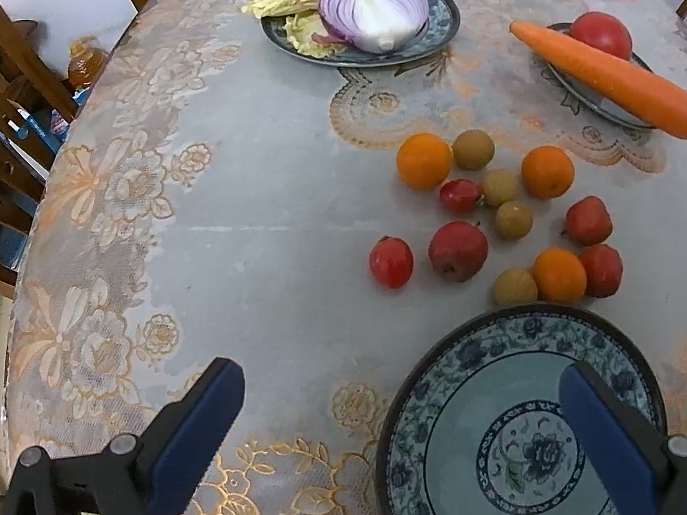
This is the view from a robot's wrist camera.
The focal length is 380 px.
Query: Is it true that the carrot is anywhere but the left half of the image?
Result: yes
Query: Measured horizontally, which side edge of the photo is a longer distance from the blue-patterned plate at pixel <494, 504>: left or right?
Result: left
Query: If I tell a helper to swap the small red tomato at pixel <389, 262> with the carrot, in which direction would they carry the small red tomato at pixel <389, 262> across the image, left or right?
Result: right
